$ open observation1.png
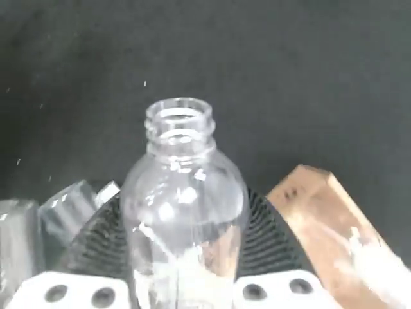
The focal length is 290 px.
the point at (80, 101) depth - 248 millimeters
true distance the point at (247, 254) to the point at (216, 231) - 12 millimeters
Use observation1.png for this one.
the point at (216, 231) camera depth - 97 millimeters
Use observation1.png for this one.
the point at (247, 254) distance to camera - 91 millimeters
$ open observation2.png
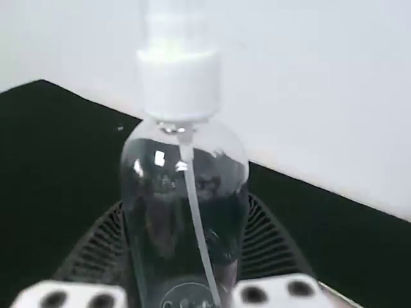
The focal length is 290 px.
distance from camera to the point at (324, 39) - 237 millimeters
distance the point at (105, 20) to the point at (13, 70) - 223 millimeters
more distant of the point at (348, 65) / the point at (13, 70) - The point at (13, 70)
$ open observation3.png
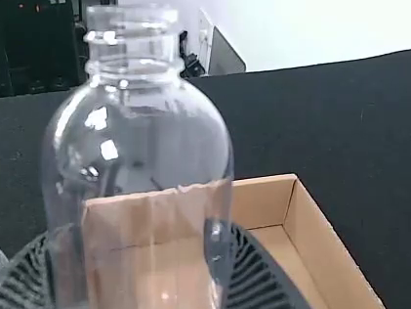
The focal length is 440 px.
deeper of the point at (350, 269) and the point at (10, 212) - The point at (10, 212)
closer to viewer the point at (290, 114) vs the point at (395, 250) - The point at (395, 250)
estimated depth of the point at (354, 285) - 264 millimeters
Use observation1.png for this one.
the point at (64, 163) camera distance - 253 millimeters
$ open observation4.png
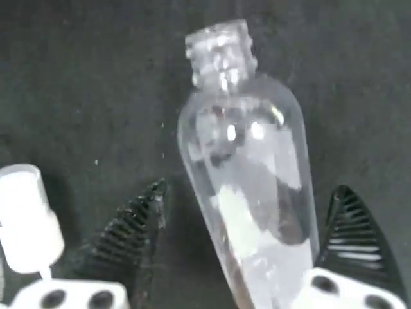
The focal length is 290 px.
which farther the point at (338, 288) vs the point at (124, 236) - The point at (124, 236)
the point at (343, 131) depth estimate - 135 millimeters
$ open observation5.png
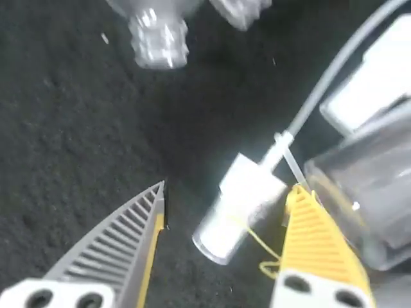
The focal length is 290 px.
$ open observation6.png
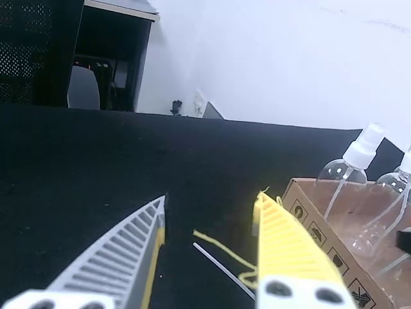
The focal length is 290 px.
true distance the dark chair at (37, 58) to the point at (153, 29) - 1570 millimeters
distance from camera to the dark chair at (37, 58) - 427 millimeters
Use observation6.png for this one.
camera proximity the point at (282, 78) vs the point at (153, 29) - The point at (282, 78)
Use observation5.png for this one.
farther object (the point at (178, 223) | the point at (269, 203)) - The point at (178, 223)
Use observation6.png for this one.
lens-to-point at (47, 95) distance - 477 millimeters
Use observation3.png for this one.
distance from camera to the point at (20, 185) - 355 millimeters
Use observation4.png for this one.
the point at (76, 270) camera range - 82 millimeters
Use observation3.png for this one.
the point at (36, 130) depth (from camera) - 405 millimeters
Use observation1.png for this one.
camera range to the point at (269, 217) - 104 millimeters
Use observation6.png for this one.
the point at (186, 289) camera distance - 242 millimeters
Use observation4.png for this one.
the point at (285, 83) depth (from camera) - 123 millimeters
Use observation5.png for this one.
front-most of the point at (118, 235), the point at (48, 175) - The point at (118, 235)
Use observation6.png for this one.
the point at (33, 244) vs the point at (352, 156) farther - The point at (352, 156)
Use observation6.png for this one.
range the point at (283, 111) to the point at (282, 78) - 126 millimeters
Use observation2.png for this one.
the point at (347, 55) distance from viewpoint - 235 millimeters
